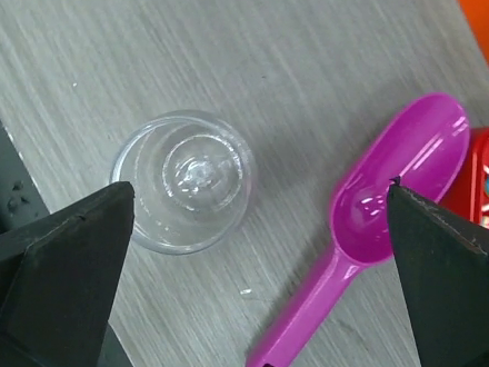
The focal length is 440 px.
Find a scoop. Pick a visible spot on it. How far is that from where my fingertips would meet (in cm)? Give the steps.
Where the fingertips would meet: at (258, 195), depth ≈ 14.9 cm
Scoop: at (421, 149), depth ≈ 28.5 cm
Forward = object depth − fingertip depth = 28.5 − 14.9 = 13.6 cm
Right of the fingertips ≈ 10.5 cm
Down from the fingertips ≈ -1.4 cm
Straight-line distance = √(forward² + right² + down²) = √(13.6² + 10.5² + (-1.4)²) = 17.2 cm
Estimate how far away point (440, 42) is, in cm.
32.9
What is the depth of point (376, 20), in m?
0.326
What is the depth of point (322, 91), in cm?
32.2
